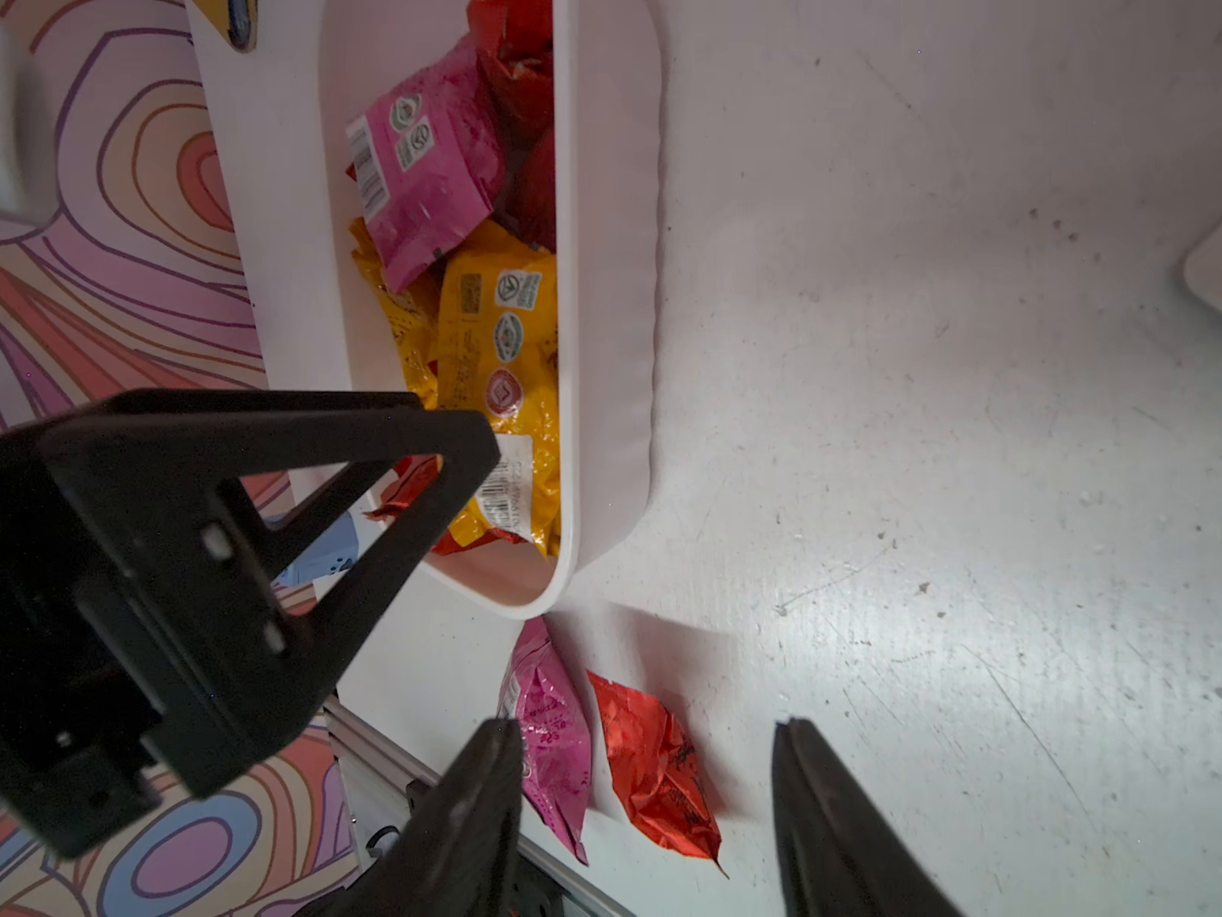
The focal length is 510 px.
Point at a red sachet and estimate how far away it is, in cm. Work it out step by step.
Position in the image: (648, 743)
Opposite edges: (611, 779), (695, 754)
Span in the image = sqrt((695 - 611)**2 + (779 - 754)**2) = 88 px
Real span ~ 4.1 cm
Depth = focal length * real span / span in the image = 510 * 4.1 / 88 = 23.8 cm
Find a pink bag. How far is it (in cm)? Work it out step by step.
Position in the image: (429, 157)
Opposite edges: (358, 186), (502, 143)
Span in the image = sqrt((502 - 358)**2 + (186 - 143)**2) = 150 px
Real span ~ 5.8 cm
Depth = focal length * real span / span in the image = 510 * 5.8 / 150 = 19.7 cm
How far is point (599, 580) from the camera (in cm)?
27.6
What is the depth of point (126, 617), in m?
0.098
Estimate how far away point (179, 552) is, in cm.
10.3
